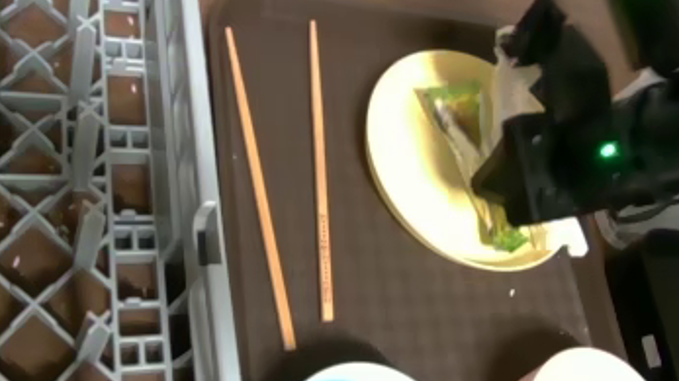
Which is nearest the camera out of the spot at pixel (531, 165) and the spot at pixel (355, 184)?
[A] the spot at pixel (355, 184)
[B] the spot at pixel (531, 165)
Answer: [B]
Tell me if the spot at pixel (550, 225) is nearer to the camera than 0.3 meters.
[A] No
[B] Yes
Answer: [A]
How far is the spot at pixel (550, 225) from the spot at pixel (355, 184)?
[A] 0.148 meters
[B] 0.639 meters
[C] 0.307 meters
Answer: [A]
